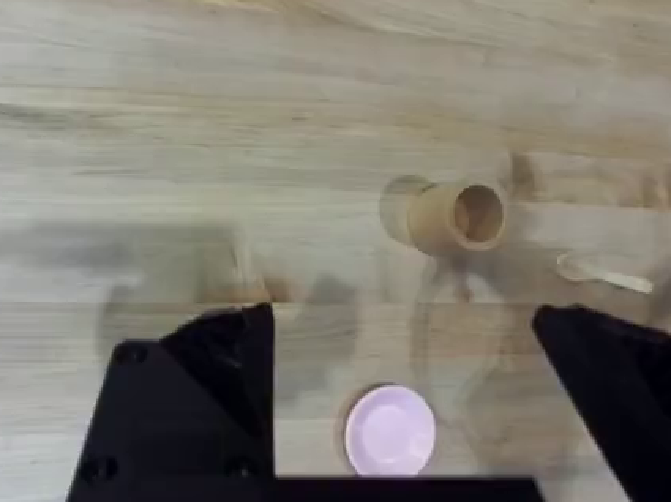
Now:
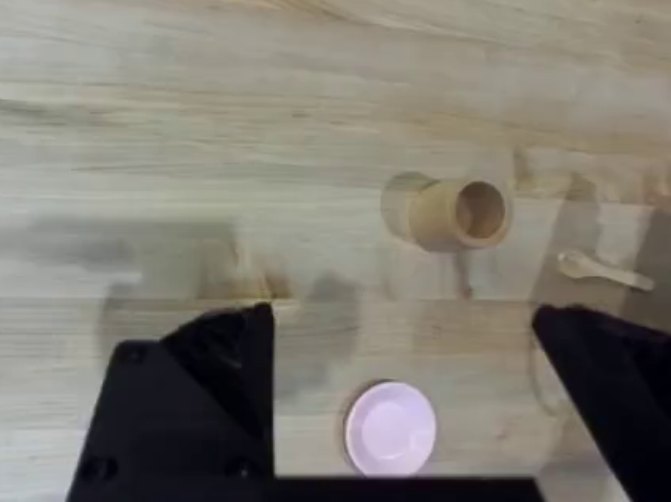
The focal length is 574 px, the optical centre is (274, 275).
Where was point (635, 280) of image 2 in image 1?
[633, 282]
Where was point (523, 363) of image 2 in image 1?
[521, 366]
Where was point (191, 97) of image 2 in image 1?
[190, 101]
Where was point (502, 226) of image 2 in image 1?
[501, 229]
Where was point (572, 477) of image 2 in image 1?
[569, 481]
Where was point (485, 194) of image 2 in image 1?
[483, 198]
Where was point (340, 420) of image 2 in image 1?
[339, 424]
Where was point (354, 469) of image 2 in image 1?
[354, 472]
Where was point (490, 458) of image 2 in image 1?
[489, 461]
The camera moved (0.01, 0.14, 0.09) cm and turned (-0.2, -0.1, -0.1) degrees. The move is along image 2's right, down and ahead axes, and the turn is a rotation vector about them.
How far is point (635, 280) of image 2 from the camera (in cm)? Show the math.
In image 1: (633, 282)
Lens distortion: small
Without the rotation = (633, 282) rotated by (0.2, 0.1, 0.1) degrees = (634, 281)
Disparity in x = 634 − 635 = -1 px, too small to triangulate
Estimated depth ≈ 54.5 cm
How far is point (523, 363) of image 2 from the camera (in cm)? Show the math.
In image 1: (521, 366)
Lens distortion: small
Without the rotation = (521, 366) rotated by (0.2, 0.1, 0.1) degrees = (522, 364)
Disparity in x = 522 − 523 = -1 px, too small to triangulate
Estimated depth ≈ 51.2 cm
